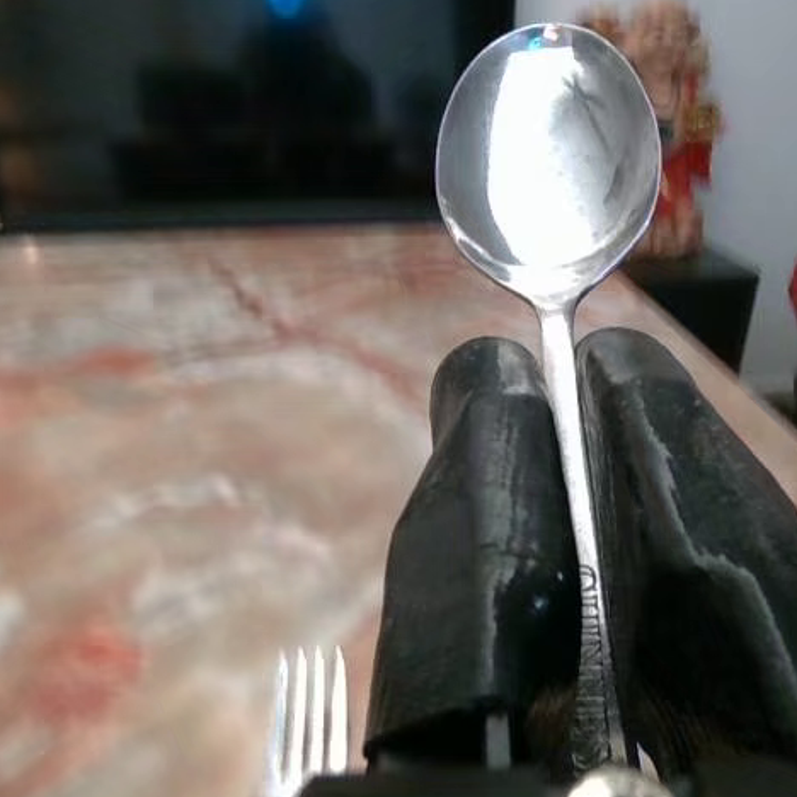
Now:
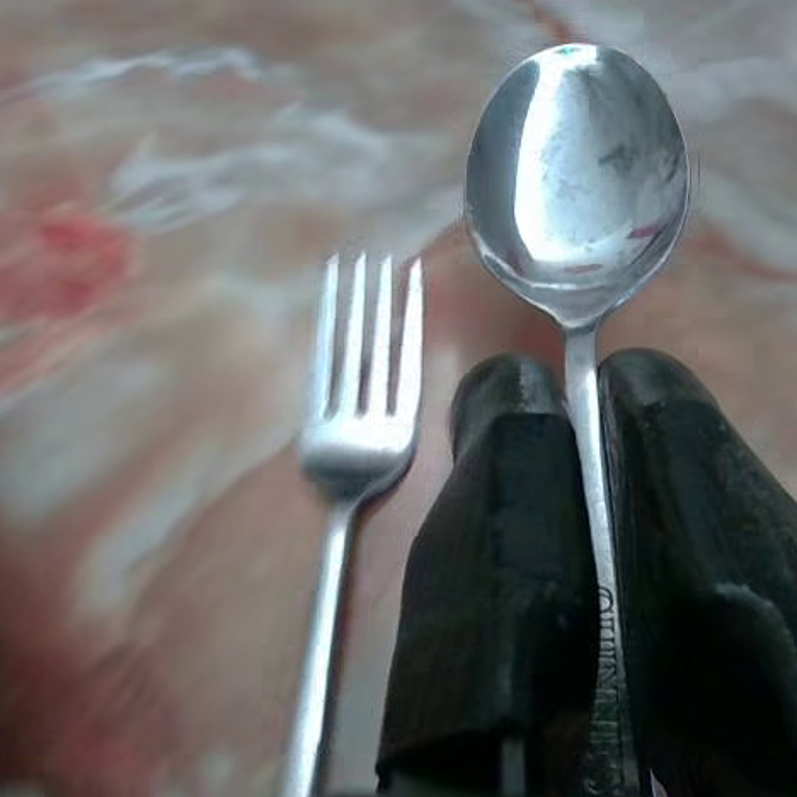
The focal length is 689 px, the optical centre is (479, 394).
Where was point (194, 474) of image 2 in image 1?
out of view
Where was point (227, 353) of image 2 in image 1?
[208, 735]
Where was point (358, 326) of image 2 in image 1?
[302, 702]
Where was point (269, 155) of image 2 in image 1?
[244, 567]
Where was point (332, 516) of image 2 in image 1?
out of view
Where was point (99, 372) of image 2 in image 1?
[115, 762]
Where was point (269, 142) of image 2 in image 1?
[245, 556]
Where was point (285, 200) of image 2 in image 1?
[254, 603]
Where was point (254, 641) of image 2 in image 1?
out of view
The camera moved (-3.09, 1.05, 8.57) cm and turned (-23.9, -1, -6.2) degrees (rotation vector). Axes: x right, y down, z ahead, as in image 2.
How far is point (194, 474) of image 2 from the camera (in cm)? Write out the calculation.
In image 1: out of view, so can't triangulate
Estimated depth ≈ 13.2 cm
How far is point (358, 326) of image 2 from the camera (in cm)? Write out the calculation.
In image 1: (302, 702)
Lens distortion: small
Without the rotation = (302, 702) rotated by (23.9, 1, 6.2) degrees = (314, 378)
Shift in y = 378 − 326 = 52 px
Pixels from centre = 378 − 394 = -16 px
Depth = (focal length × move down − pixels from centre × move ahead) ÷ shift = (689 × 1.05 − (-16) × 8.57) ÷ 52 = (723.45 − (-137.12)) ÷ 52 = 860.57 ÷ 52 = 16.5 cm
